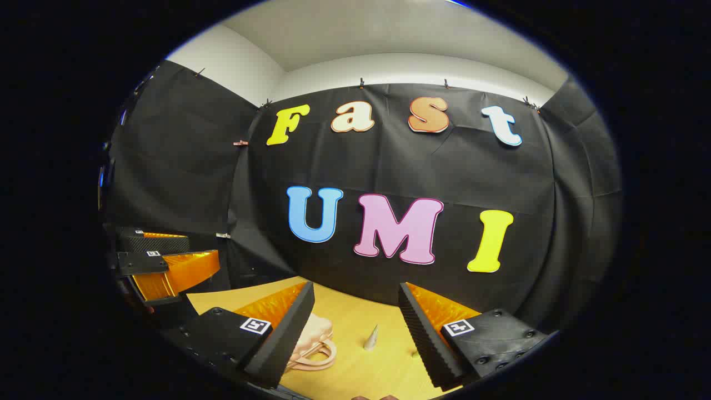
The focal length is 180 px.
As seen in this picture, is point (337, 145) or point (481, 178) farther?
point (337, 145)

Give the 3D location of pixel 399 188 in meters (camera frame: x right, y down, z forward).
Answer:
(0.180, -0.077, 0.722)

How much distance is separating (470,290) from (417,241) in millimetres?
367

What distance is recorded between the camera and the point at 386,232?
2.349 ft

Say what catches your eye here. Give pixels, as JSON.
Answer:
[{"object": "suitcase", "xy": [314, 341]}]

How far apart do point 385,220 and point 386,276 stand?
284mm

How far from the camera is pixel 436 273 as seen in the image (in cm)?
63.1

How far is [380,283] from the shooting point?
0.729 meters

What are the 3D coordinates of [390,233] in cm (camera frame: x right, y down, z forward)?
(13.8, 13.2, 71.1)

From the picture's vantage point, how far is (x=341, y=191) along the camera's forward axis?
2.628 ft

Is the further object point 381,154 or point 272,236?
point 272,236

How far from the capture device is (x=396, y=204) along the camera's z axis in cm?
71.7

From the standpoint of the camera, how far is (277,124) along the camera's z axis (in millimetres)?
981

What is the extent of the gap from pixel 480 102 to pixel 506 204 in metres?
0.627

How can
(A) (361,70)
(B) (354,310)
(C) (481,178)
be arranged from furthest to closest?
1. (A) (361,70)
2. (B) (354,310)
3. (C) (481,178)

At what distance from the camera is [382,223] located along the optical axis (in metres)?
0.725

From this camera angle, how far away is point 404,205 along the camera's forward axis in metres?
0.706

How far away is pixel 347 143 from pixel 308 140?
0.231 metres
